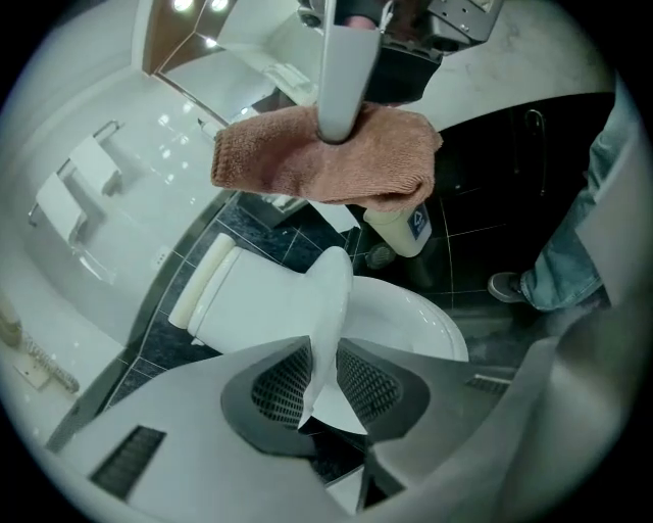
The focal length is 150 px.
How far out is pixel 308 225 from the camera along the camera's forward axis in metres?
0.973

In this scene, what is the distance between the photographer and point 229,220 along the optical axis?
0.653 meters

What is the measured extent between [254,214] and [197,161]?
1.322 feet

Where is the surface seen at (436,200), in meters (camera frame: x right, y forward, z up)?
(0.691, 0.783, 0.359)

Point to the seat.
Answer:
[414,321]

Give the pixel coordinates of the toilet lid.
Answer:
[330, 294]

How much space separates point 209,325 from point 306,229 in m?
0.731

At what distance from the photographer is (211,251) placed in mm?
548

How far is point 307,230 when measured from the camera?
3.164 feet

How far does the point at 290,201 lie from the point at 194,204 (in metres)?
0.449

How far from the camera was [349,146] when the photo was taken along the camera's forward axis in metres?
0.088

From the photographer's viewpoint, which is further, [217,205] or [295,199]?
[217,205]

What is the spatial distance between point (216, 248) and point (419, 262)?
0.945 meters

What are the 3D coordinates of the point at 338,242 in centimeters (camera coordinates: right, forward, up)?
(11.4, 114.4, 12.7)

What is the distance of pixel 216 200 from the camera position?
617mm

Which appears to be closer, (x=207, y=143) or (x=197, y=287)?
(x=197, y=287)

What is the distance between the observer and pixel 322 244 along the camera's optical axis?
103.5 cm

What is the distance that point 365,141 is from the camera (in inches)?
3.32

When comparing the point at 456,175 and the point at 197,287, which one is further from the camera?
the point at 456,175
